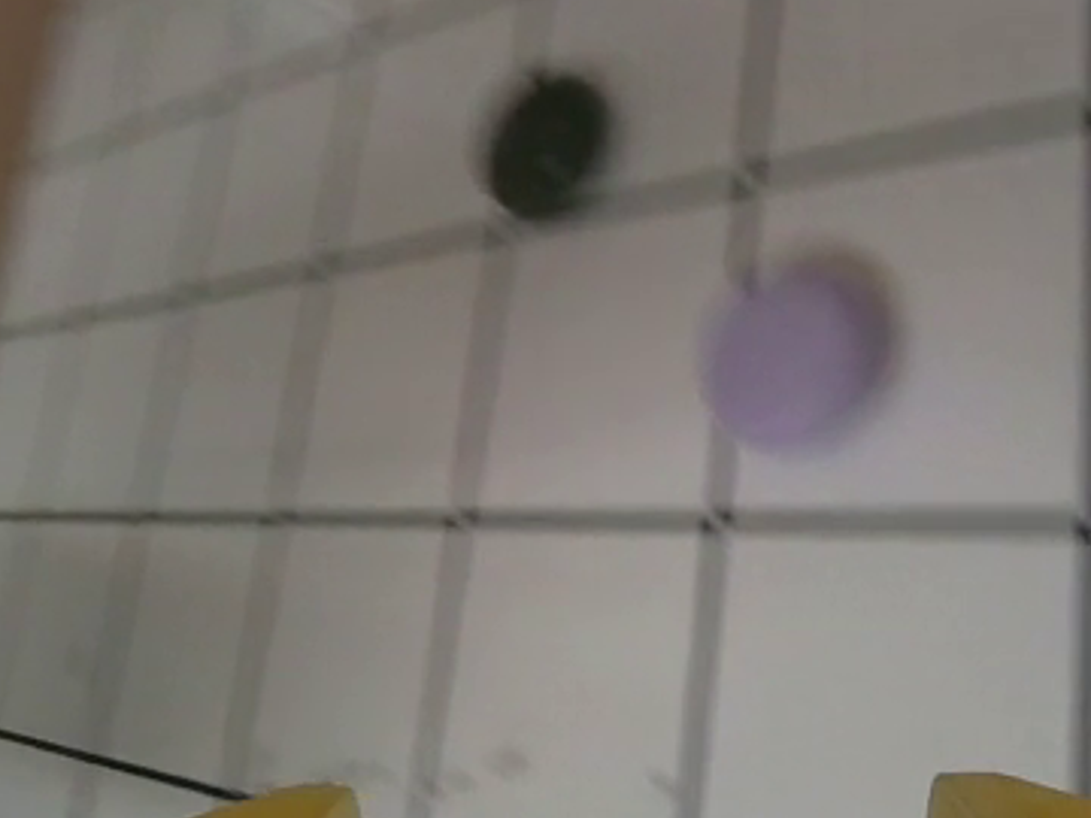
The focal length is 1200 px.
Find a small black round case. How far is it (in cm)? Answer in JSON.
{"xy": [550, 143], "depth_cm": 37.8}
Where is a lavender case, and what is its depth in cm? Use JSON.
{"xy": [795, 355], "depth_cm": 29.8}
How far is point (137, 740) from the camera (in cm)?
47.0
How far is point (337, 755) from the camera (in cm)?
39.6
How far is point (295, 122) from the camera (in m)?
0.514
